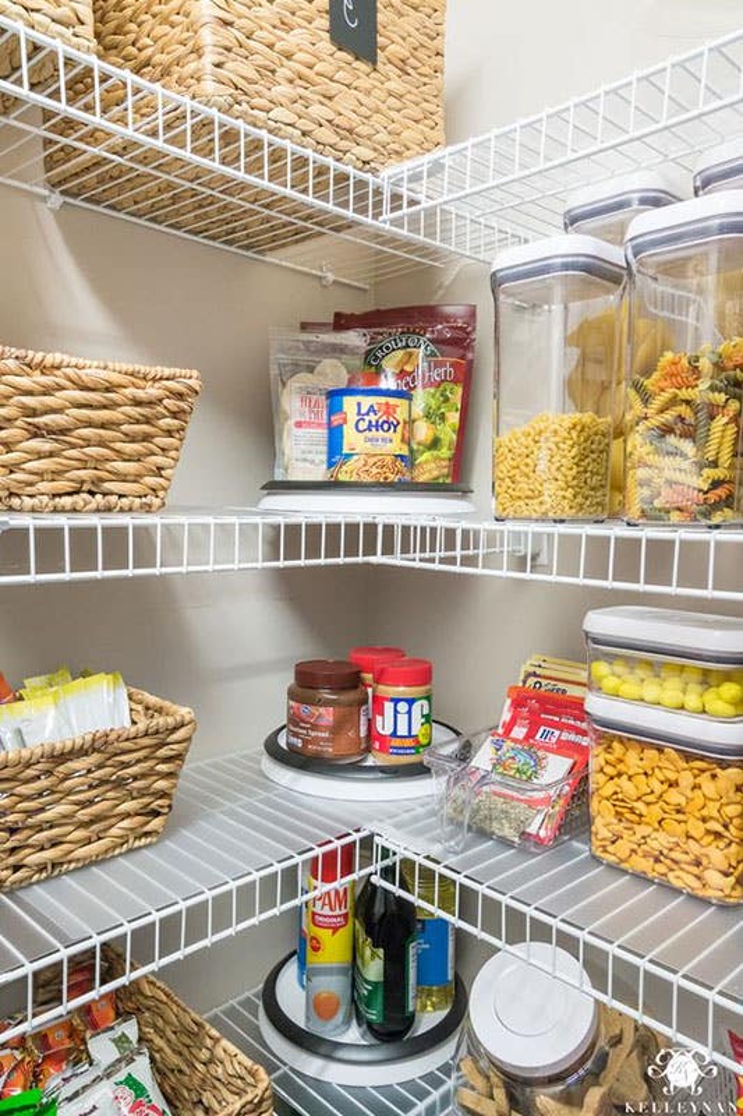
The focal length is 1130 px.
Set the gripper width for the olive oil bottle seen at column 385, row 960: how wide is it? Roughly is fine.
6 centimeters.
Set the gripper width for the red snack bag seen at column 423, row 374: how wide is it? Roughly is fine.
13 centimeters.
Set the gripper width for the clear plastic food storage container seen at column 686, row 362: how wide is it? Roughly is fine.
9 centimeters.
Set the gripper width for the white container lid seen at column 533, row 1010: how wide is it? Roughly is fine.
12 centimeters.
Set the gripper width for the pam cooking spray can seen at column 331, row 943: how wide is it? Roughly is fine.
5 centimeters.
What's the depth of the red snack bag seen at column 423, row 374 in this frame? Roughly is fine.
126 centimeters.
